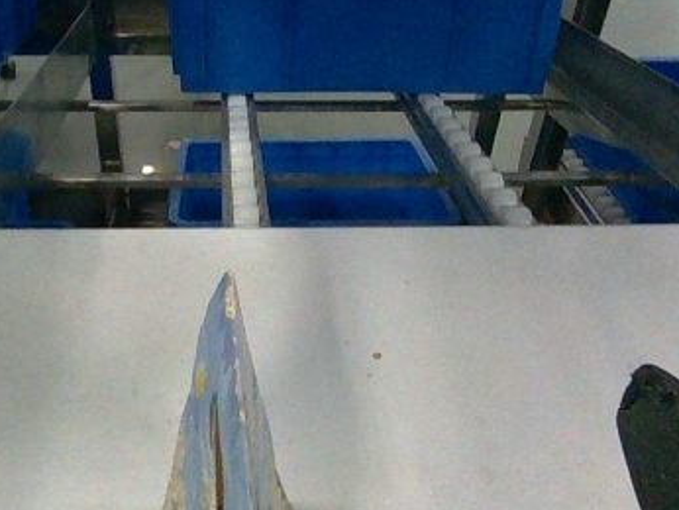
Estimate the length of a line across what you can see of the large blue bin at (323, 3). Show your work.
Physical size ≈ 43.7 cm
Edge pixels: (169, 3), (560, 3)
Size in pixels = 560 − 169 = 391 px
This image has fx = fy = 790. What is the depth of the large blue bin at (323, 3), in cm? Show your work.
Depth = focal length × physical size / size in pixels = 790 × 43.7 / 391 = 88.3 cm
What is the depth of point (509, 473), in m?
0.38
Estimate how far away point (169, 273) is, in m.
0.49
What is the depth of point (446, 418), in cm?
40.7
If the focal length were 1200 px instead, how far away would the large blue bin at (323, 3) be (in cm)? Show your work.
Depth = focal length × physical size / size in pixels = 1200 × 43.7 / 391 = 134.1 cm
